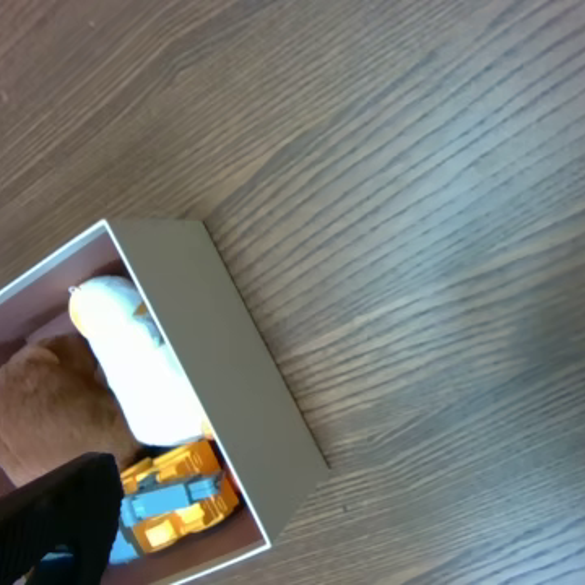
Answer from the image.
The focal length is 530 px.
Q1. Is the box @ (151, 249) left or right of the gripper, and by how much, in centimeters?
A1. 12.1 cm left

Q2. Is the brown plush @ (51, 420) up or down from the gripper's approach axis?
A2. Down

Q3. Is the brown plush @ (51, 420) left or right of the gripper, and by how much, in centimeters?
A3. 19.7 cm left

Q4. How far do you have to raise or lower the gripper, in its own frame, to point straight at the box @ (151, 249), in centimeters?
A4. 3.1 cm down

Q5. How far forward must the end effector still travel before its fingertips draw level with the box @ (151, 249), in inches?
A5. Roughly 8.2 in

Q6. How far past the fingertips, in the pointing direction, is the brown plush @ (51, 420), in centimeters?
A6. Roughly 19.2 cm

